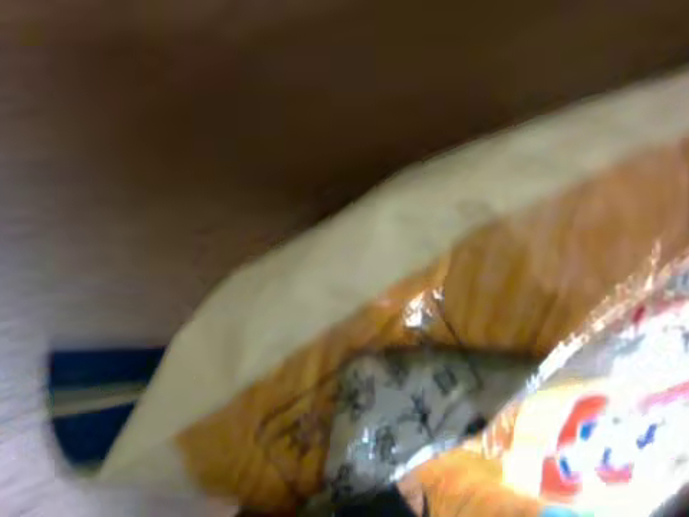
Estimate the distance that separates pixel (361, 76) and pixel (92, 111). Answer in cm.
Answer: 3.8 cm
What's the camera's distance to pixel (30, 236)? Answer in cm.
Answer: 6.4 cm
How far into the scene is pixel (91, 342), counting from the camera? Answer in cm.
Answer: 7.8 cm
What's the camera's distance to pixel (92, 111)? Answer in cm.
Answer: 5.9 cm
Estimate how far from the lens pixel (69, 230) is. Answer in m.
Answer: 0.066 m
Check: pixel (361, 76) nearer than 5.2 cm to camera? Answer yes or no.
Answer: no
